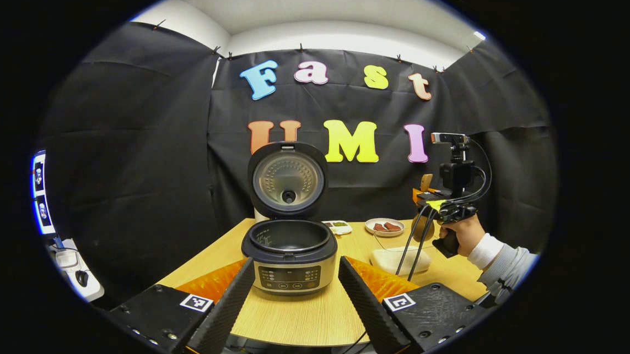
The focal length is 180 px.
need distance the plate @ 384,225 to the white box @ 394,259
Use centimeters. Digits only.
Answer:
41.9
What's the as-the-crow-flies distance from the spoon @ 425,182 to the rice cooker @ 289,260 (centimeters)? Digits only.
Answer:
33.1
Report the depth value at the rice cooker @ 289,260. Use centimeters. Digits only.
Answer:
29.7
I'd like the distance from the camera to the spot at 406,201. Use centimeters. Digits only.
Answer:
108.2
Seen from the camera, which is farther off, the spot at 400,123 or the plate @ 384,225?
Answer:
spot at 400,123
